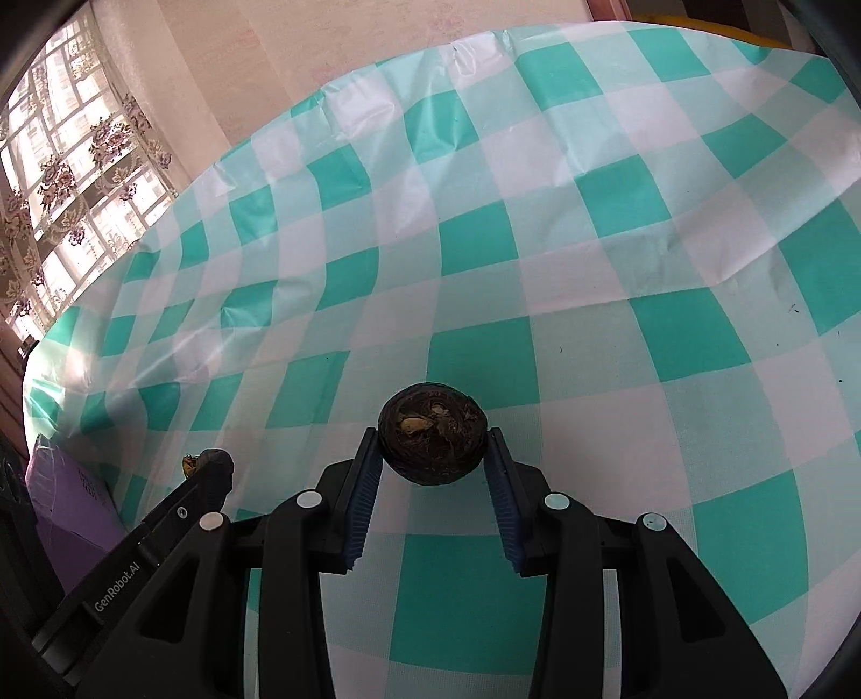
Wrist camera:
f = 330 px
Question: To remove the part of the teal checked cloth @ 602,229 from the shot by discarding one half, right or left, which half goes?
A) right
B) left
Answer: A) right

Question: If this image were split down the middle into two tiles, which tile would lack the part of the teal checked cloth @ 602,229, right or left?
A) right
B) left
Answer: B) left

